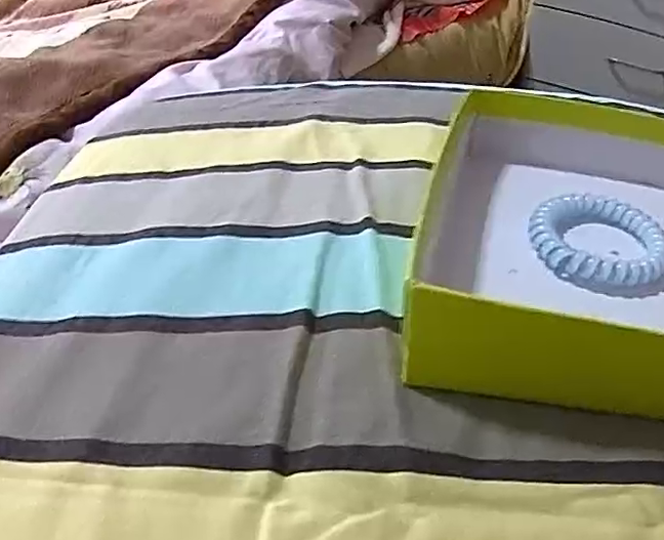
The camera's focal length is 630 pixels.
Query: Which one is deeper in the image, the brown blanket at 36,59 or the surface at 584,266?
A: the surface at 584,266
B: the brown blanket at 36,59
Result: B
Query: What depth does the camera see the surface at 357,521 at?
A: 26.5cm
B: 7.1cm
C: 13.7cm
Result: C
Query: Depth estimate for the surface at 273,249, please.
A: 41.2cm
B: 22.9cm
Result: B
Query: please estimate depth for the surface at 567,231
A: 42.8cm
B: 22.6cm
Result: B
Query: Does the camera see the surface at 502,82 from a shorter distance than the surface at 652,215?
A: No
B: Yes
Result: A
